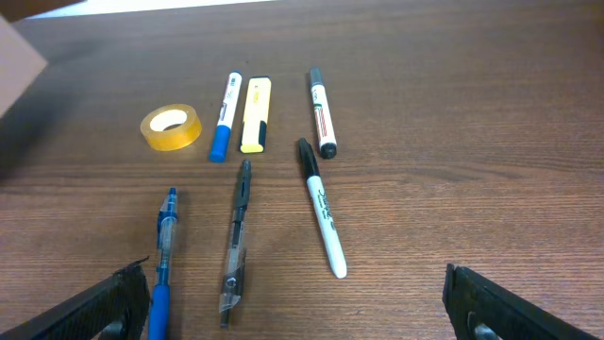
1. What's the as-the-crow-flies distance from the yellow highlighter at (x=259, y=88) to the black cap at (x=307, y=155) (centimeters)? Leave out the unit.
11.4
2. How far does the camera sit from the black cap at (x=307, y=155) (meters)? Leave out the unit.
0.282
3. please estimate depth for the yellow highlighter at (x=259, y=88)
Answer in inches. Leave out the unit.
13.6
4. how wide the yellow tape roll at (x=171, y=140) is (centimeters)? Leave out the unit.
5.5
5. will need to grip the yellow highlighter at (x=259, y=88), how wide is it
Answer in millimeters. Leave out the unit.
25
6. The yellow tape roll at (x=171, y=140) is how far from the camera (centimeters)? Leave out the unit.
30.3
